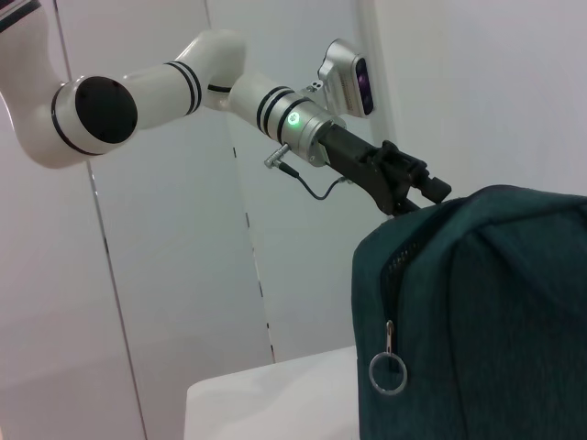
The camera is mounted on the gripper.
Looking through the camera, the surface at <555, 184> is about 0.77 m away.
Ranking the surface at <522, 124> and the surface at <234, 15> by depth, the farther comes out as the surface at <234, 15>.
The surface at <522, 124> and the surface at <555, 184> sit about 0.11 m from each other.
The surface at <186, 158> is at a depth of 1.39 m.
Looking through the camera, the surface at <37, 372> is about 1.39 m away.
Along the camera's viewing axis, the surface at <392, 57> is 1.23 m out.
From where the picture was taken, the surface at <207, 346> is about 1.42 m away.
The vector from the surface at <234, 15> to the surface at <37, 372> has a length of 1.01 m.
